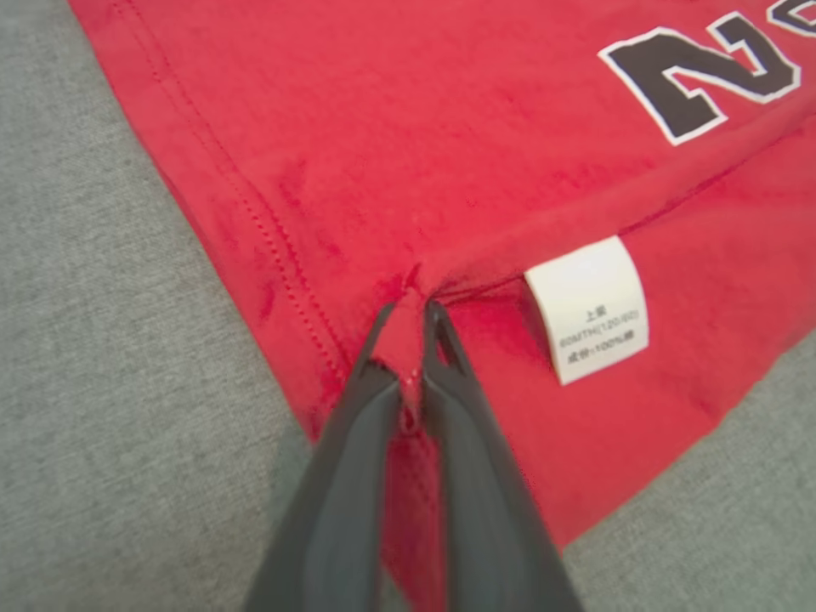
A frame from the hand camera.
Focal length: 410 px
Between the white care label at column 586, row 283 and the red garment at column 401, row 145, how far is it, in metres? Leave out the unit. 0.065
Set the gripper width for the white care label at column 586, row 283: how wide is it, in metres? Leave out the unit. 0.026
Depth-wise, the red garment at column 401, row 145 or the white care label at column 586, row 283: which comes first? white care label
